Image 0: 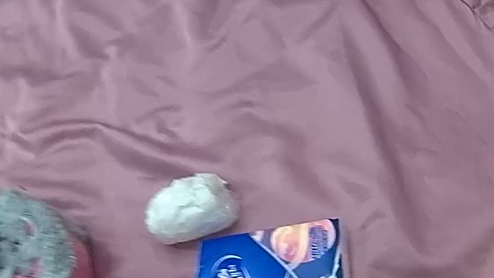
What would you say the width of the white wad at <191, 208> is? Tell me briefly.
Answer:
roughly 0.032 meters
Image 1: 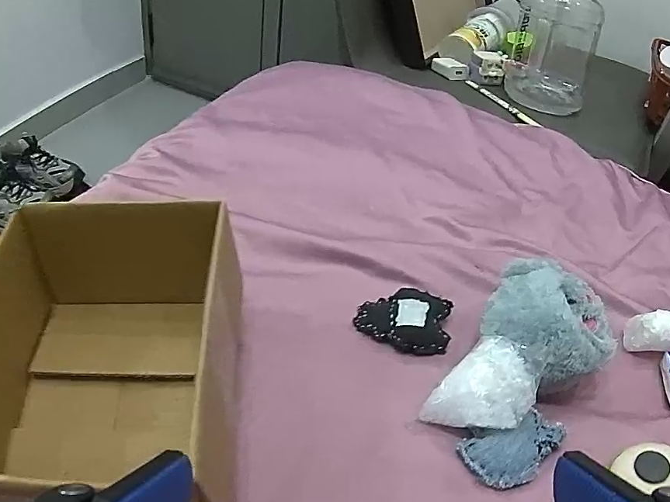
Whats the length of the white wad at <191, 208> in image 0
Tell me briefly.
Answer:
0.047 meters, roughly.
